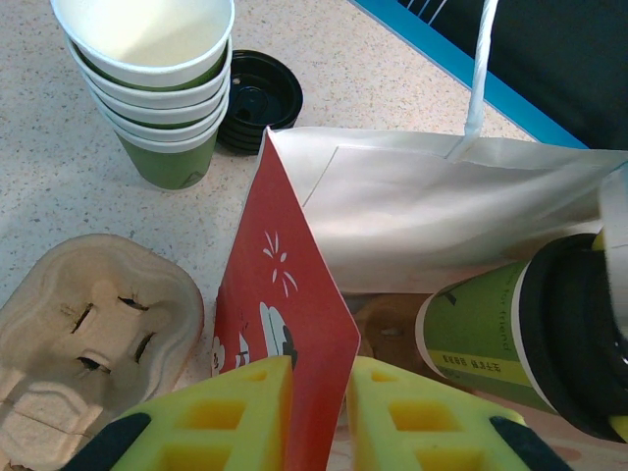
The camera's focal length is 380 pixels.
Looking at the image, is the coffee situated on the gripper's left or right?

The coffee? right.

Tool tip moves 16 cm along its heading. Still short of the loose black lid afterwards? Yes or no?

Yes.

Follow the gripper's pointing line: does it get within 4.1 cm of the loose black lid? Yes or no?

No.

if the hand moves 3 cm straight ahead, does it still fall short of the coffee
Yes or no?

Yes.

